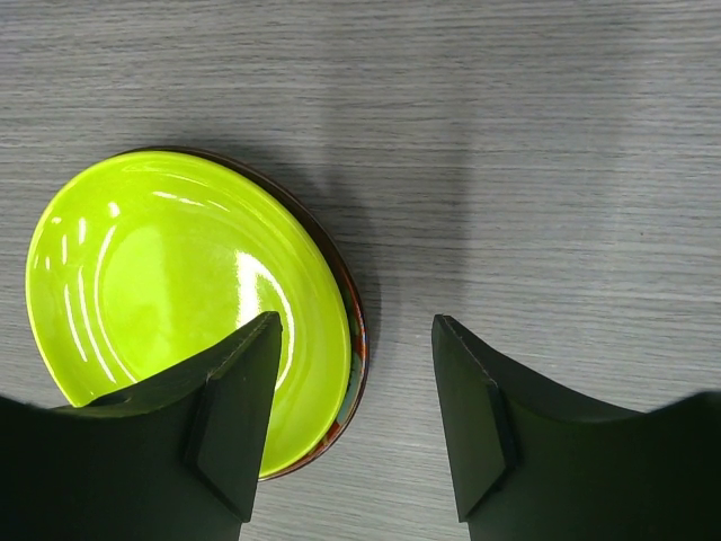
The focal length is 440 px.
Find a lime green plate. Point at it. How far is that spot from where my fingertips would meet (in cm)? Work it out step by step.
Where the fingertips would meet: pixel (353, 323), depth: about 14.9 cm
Lime green plate: pixel (161, 250), depth: about 19.1 cm
Forward = object depth - fingertip depth = 19.1 - 14.9 = 4.2 cm
Right of the fingertips: about -8.5 cm
Down from the fingertips: about -2.6 cm
Total distance = sqrt(forward^2 + right^2 + down^2) = sqrt(4.2^2 + (-8.5)^2 + (-2.6)^2) = 9.8 cm
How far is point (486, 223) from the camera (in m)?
0.173
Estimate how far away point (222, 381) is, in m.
0.088
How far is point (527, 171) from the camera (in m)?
0.164
